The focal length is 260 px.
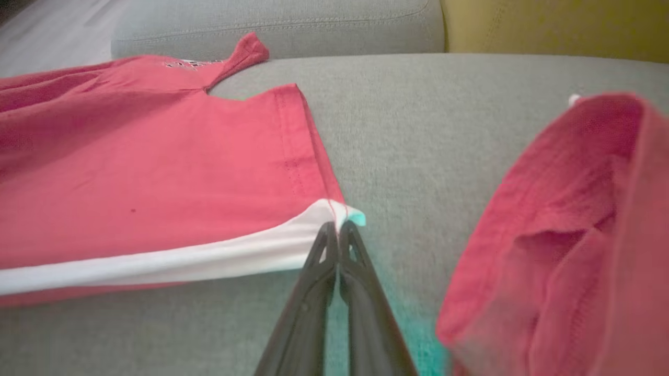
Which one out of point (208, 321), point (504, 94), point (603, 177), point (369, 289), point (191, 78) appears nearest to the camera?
point (369, 289)

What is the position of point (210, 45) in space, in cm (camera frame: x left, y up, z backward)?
(18.4, 24.3, -37.6)

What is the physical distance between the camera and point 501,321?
8.5 centimetres

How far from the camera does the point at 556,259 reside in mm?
95

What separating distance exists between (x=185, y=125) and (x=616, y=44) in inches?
18.67

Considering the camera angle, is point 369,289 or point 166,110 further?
point 166,110

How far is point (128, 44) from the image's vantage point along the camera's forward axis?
389 millimetres

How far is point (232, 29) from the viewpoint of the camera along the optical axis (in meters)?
0.37

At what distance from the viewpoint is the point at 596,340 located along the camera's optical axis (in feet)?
0.25

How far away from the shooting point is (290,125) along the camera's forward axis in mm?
169

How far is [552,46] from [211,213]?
420 millimetres

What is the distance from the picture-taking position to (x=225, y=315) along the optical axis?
121 mm

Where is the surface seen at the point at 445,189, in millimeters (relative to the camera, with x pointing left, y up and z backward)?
(-62, 11, -145)

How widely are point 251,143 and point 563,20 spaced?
37.3 cm

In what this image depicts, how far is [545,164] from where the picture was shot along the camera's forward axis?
112mm

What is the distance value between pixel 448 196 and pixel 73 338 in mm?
207

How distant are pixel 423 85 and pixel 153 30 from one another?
0.43 m

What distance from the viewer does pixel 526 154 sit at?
120mm

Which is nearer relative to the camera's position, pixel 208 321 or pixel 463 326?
pixel 463 326

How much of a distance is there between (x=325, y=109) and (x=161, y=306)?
0.16 m

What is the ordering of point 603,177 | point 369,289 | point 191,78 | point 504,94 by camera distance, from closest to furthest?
point 369,289
point 603,177
point 504,94
point 191,78

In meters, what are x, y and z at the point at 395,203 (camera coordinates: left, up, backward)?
(-0.033, 0.003, -0.142)

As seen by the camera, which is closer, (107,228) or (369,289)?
(369,289)
